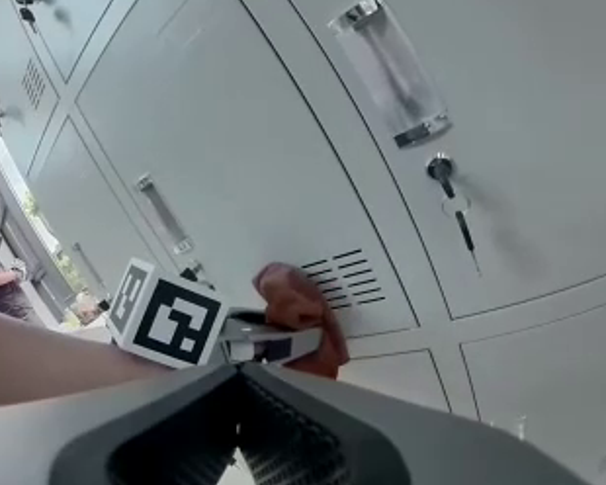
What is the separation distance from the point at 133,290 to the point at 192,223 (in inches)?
5.23

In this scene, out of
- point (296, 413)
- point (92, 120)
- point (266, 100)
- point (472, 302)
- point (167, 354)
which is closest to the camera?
point (296, 413)

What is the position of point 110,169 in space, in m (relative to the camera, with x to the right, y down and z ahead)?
(-0.244, -0.094, 0.319)

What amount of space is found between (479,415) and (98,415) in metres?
0.397

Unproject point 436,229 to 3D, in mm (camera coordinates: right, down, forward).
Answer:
(106, -9, 231)

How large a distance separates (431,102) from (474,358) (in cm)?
24.1

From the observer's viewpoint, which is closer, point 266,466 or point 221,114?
point 266,466

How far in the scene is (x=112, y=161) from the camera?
1.024 ft

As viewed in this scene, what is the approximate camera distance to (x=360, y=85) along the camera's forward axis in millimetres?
196

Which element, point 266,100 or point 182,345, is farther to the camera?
point 266,100

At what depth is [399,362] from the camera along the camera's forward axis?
1.025 ft

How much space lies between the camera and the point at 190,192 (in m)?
0.294

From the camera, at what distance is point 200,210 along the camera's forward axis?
0.301 meters

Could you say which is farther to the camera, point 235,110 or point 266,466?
point 235,110

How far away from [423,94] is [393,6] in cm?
6.2

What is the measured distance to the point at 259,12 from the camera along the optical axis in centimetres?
18.7

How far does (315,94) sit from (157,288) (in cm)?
18.5

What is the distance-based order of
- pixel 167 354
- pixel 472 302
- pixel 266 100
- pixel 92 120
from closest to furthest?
pixel 167 354 → pixel 266 100 → pixel 472 302 → pixel 92 120

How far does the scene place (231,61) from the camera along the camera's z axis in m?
0.212

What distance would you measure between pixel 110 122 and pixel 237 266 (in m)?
0.231

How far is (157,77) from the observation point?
237mm

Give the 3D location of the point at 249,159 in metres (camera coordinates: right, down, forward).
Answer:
(-0.046, -0.074, 0.253)

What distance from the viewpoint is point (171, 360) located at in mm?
194
